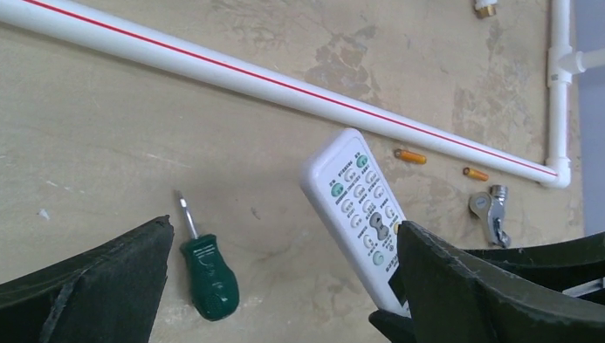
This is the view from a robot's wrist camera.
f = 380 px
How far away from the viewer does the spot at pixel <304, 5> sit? Approx. 349 millimeters.
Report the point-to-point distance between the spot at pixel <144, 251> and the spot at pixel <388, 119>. Approx. 295 millimeters.
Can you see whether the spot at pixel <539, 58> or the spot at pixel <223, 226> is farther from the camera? The spot at pixel <539, 58>.
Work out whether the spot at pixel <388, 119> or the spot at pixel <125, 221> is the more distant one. The spot at pixel <388, 119>.
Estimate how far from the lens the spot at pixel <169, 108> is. Approx. 278 millimeters.
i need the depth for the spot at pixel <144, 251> Approx. 118 millimeters.
